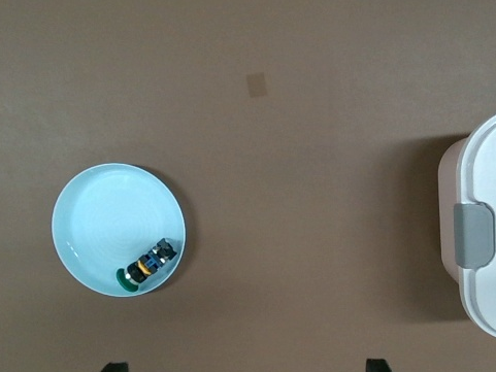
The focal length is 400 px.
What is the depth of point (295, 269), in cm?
55.7
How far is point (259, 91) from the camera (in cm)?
52.3
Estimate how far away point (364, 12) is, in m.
0.504
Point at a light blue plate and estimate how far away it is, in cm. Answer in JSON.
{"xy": [114, 209], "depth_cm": 55.2}
